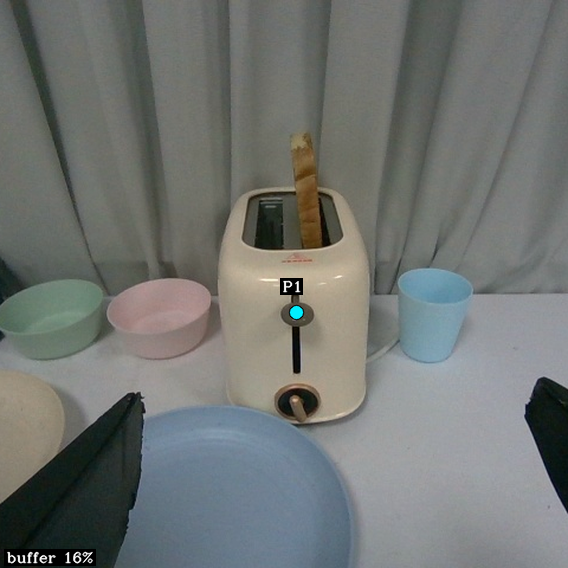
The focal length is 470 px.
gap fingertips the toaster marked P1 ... 0.252 m
